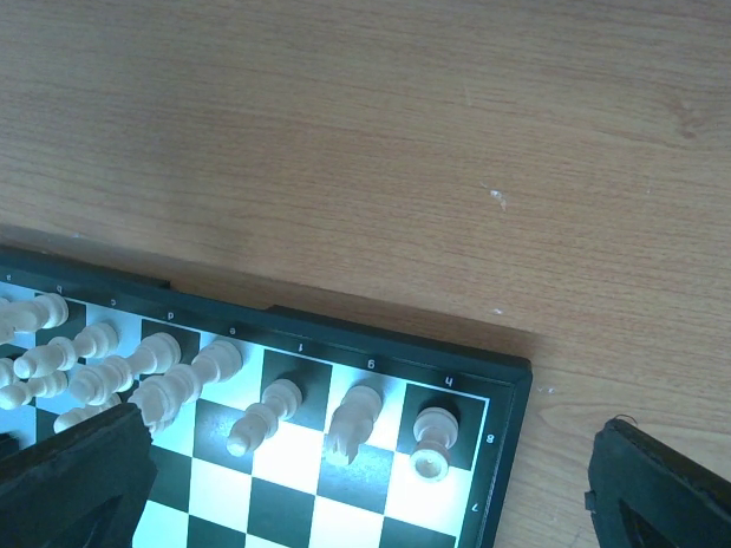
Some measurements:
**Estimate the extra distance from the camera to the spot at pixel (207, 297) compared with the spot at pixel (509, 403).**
45 millimeters farther.

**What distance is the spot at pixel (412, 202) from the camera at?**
190 millimeters or so.

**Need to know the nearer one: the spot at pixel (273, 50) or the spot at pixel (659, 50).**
That's the spot at pixel (659, 50).

